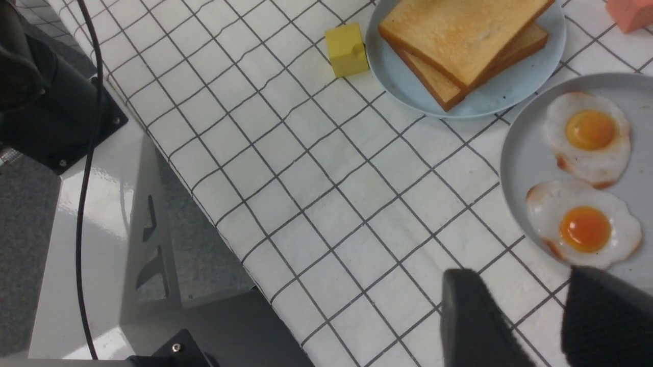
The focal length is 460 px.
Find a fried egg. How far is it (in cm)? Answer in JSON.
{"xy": [583, 223], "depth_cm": 37.7}
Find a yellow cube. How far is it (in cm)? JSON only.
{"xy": [345, 46], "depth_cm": 45.5}
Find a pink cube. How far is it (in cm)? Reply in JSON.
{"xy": [626, 18], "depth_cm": 42.4}
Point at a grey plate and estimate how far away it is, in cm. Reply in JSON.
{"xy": [529, 168], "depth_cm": 40.9}
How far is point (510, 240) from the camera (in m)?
0.39
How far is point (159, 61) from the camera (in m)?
0.54
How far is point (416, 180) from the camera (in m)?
0.43
